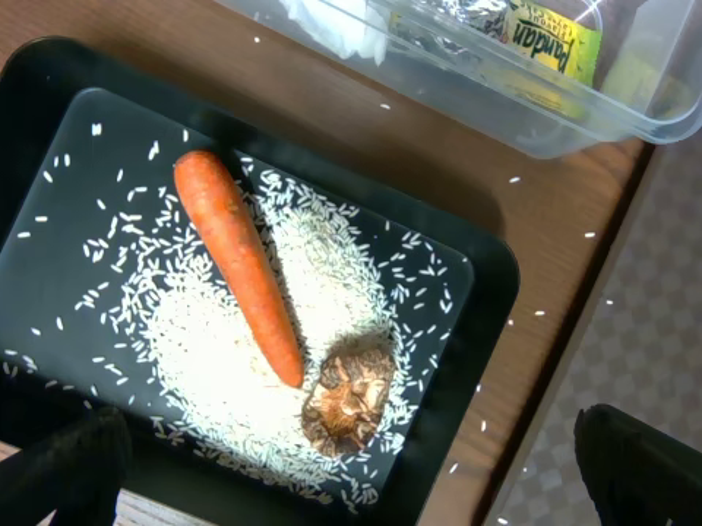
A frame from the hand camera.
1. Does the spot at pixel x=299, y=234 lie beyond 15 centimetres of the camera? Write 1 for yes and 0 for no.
1
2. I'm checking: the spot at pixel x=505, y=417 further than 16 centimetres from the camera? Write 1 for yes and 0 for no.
1
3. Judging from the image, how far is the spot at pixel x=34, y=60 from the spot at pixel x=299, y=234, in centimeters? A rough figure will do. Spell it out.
Fifteen centimetres.
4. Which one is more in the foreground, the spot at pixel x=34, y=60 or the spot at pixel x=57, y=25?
The spot at pixel x=34, y=60.
